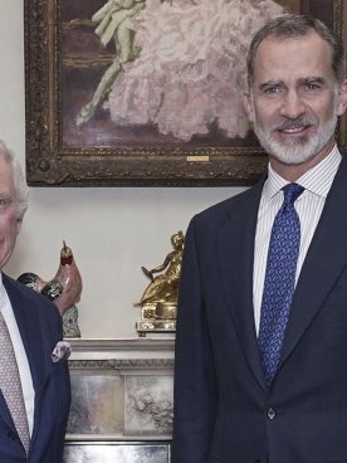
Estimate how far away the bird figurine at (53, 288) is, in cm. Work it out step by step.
Endpoints: (24, 272), (79, 337)
Physical span ~ 32.0 cm
Span in pixels = sqrt((79 - 24)**2 + (337 - 272)**2) = 85 px
Focal length ~ 880 px
Distance from the camera = focal length * physical span / span in pixels = 880 * 32.0 / 85 = 331.3 cm
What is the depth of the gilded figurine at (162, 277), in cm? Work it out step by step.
Endpoints: (177, 231), (166, 332)
Physical span ~ 39.0 cm
Span in pixels = sqrt((177 - 166)**2 + (332 - 231)**2) = 102 px
Distance from the camera = focal length * physical span / span in pixels = 880 * 39.0 / 102 = 336.5 cm
